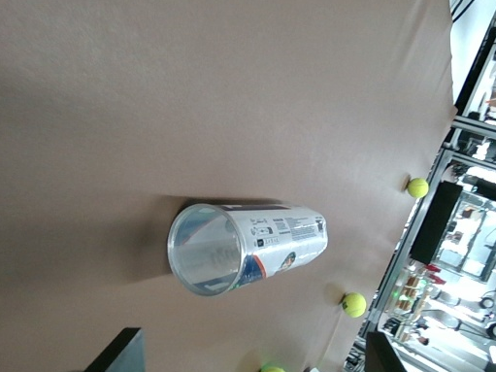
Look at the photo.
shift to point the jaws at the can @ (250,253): 1.4 cm left, 1.1 cm up
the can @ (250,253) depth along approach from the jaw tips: 15.7 cm
